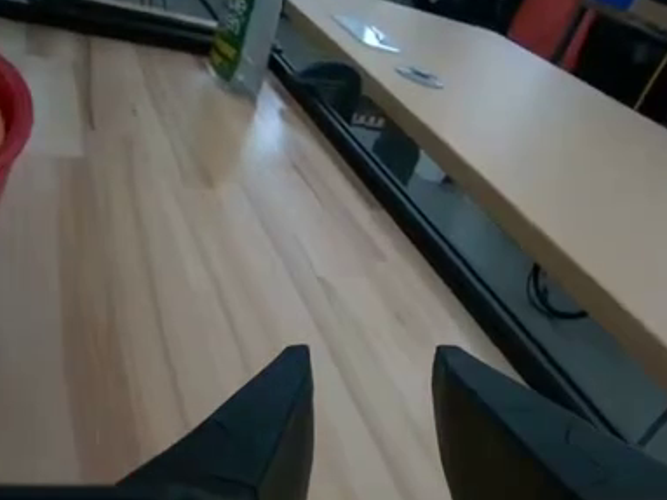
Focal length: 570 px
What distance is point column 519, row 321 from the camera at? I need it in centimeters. 40.6 centimeters.
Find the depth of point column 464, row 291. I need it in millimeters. 434 millimeters.
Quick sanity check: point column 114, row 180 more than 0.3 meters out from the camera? Yes.
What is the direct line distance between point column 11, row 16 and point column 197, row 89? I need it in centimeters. 22.0 centimeters.
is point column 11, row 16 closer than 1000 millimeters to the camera Yes.
